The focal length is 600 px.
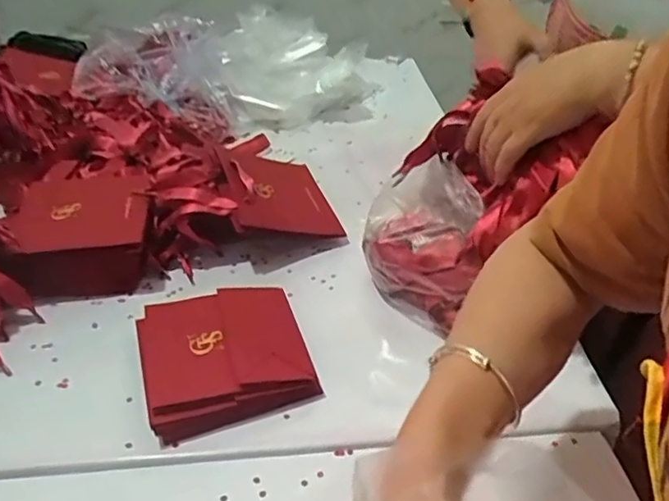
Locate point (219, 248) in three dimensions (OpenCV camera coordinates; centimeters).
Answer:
(-13.7, -0.3, 71.9)

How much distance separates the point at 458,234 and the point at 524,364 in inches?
9.68

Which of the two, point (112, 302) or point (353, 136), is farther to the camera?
point (353, 136)

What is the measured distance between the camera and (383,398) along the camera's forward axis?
0.54 metres

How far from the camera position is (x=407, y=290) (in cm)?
59.7

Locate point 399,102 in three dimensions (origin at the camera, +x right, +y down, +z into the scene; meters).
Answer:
(0.123, -0.280, 1.136)

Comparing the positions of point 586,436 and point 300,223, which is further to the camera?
point 300,223

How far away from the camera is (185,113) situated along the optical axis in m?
0.93

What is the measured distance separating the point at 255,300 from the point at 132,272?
16.2 cm

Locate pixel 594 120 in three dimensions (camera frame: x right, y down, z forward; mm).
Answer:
(207, -104, 475)

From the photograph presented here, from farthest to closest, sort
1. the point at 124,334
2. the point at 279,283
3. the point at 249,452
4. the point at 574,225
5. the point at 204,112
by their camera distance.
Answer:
the point at 204,112 → the point at 279,283 → the point at 124,334 → the point at 249,452 → the point at 574,225

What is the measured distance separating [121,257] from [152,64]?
0.45 meters

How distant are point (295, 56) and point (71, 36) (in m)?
1.86

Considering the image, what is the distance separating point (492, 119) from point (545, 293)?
0.755ft

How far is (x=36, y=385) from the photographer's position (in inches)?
21.43

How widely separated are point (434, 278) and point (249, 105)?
1.914 feet

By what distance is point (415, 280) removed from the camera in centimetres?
58.6

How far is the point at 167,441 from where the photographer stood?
0.49 meters

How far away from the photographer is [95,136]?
85.0cm

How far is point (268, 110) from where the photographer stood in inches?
39.90

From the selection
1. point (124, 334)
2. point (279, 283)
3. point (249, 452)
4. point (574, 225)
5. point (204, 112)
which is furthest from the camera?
point (204, 112)

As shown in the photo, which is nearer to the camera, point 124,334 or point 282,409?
point 282,409

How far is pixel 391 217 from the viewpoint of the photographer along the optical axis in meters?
0.62
